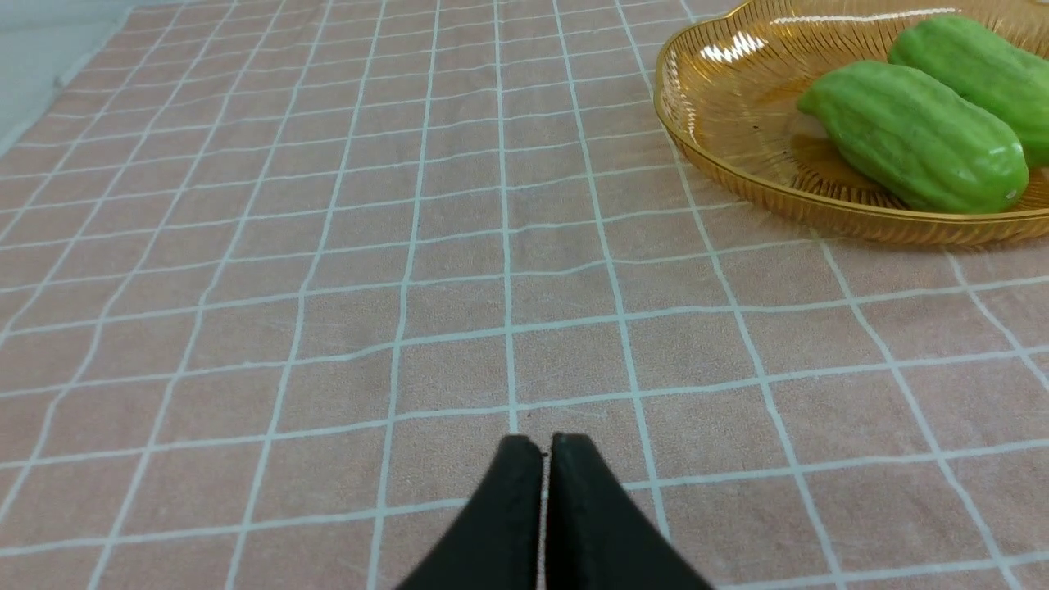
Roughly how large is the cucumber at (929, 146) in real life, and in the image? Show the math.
Real size: about 11.2 cm
Opposite edges: (823, 75), (1014, 203)
Size in pixels = sqrt((1014 - 823)^2 + (203 - 75)^2) = 230 px
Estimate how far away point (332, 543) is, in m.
0.245
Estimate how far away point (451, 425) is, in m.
0.277
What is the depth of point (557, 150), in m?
0.419
